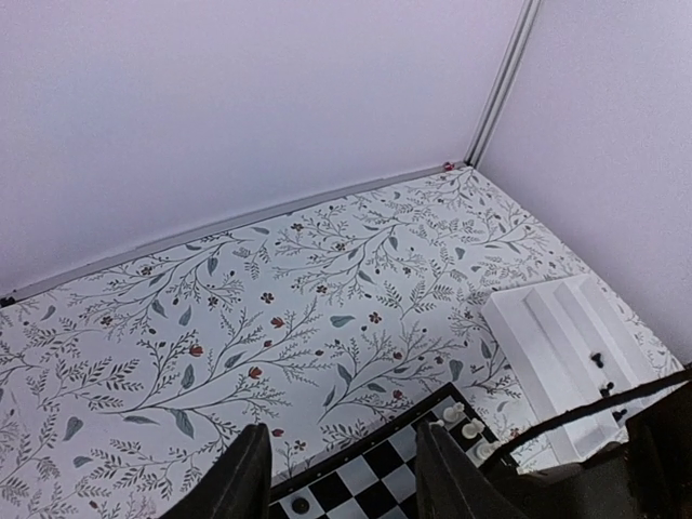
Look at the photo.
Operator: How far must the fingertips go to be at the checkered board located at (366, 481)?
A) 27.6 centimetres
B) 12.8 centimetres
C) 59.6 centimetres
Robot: A)
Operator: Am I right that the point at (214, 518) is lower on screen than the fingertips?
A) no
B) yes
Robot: B)
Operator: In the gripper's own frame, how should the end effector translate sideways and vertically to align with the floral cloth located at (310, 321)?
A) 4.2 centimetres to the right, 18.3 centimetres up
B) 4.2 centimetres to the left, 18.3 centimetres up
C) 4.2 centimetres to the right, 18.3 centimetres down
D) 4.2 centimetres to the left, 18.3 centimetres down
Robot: D)
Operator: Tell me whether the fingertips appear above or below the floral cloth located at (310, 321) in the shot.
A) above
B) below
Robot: B)
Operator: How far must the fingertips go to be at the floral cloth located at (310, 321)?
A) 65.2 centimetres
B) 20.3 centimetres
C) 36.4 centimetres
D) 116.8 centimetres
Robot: C)
